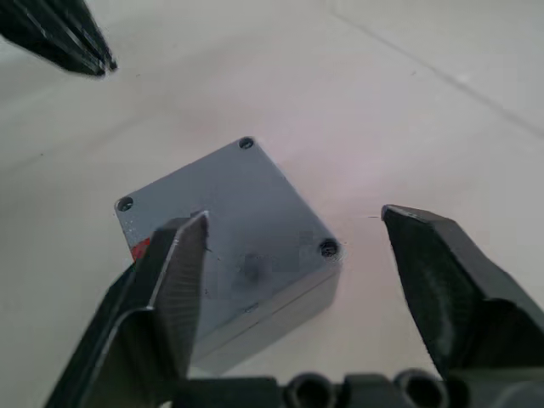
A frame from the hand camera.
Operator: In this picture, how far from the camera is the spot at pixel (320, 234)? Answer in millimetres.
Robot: 119 mm
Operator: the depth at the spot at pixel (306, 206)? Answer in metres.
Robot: 0.127 m
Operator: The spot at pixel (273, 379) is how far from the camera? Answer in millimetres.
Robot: 57 mm
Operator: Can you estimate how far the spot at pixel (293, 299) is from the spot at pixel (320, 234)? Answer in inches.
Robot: 1.0 in
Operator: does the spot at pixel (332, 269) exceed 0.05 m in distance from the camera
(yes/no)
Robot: yes
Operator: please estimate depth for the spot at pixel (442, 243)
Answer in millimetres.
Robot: 70 mm
